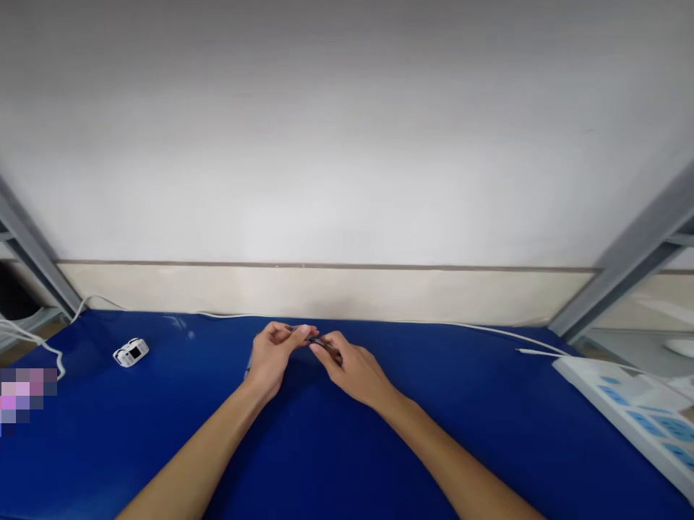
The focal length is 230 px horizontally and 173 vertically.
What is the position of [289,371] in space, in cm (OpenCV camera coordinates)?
(-11.0, 28.1, 43.8)

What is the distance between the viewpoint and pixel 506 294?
0.601 m

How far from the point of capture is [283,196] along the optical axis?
1.482 feet

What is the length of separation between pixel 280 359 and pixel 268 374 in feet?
0.103

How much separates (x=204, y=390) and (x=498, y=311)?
73.7 centimetres

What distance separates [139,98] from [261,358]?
655 millimetres

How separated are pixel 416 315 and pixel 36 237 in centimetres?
88.1

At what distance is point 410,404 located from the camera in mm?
368

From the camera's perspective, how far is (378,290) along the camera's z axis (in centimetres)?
53.7

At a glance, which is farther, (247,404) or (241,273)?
(241,273)

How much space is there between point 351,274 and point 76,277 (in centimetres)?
66.7

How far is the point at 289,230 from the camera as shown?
459 mm

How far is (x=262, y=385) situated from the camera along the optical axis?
1.036 feet

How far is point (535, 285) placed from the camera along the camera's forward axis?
0.598m

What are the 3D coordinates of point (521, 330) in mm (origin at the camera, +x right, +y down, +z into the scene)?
(364, 205, 657)

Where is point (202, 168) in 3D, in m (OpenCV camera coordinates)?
(-0.287, -0.247, 0.402)

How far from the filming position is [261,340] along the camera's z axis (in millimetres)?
370

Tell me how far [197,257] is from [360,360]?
1.296ft

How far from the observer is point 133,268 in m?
0.415
